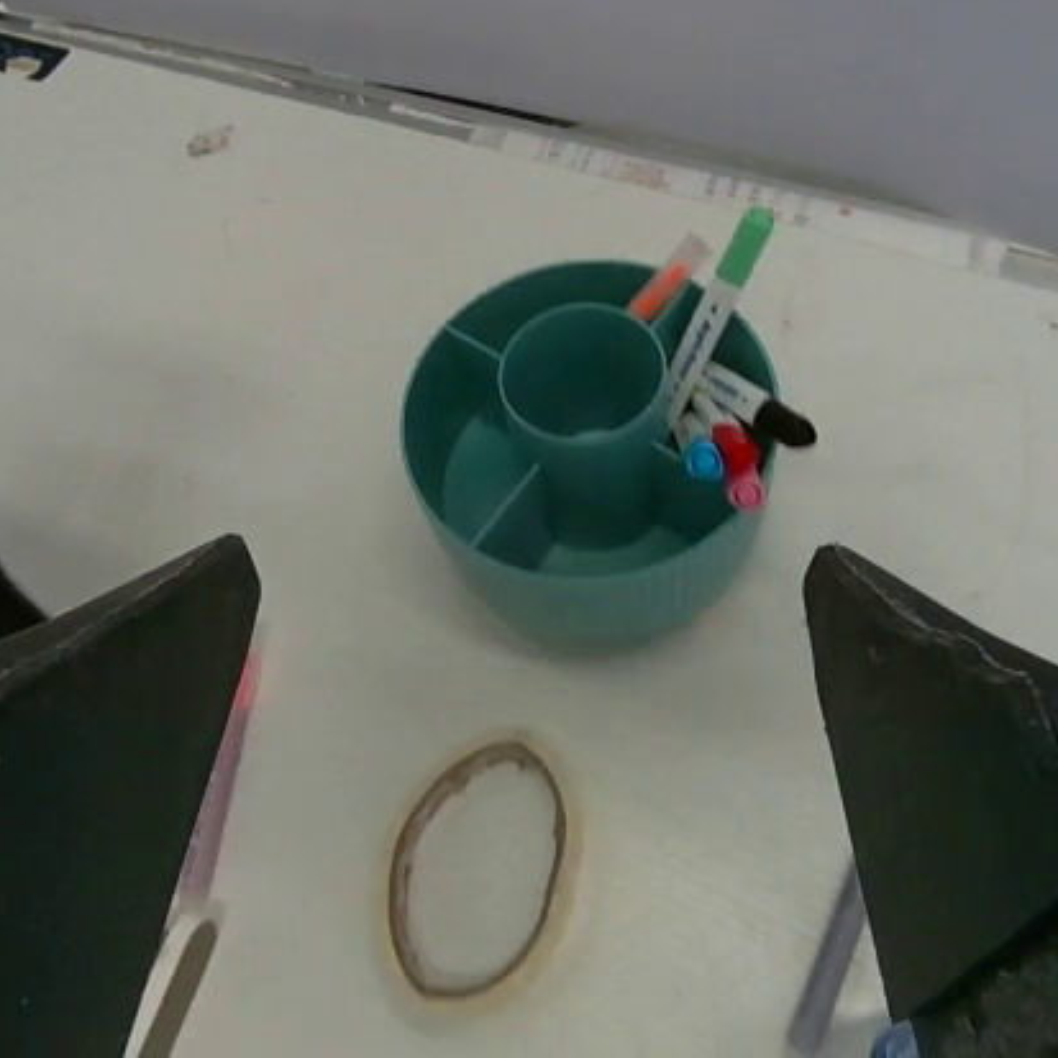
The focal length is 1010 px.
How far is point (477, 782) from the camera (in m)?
0.418
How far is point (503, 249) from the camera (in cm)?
56.4
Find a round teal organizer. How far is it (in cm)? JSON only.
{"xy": [559, 500], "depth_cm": 39.9}
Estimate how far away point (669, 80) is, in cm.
57.9
